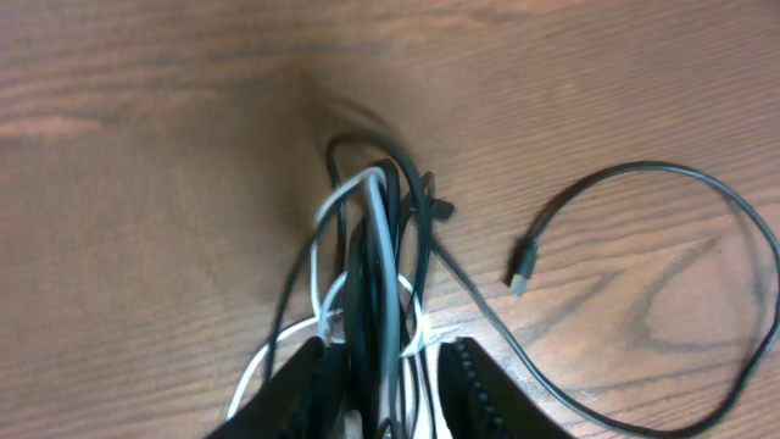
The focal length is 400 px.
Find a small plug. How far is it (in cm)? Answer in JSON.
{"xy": [524, 260], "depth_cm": 25.2}
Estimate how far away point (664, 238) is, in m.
0.266
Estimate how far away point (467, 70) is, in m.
0.257
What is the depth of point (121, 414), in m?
0.227
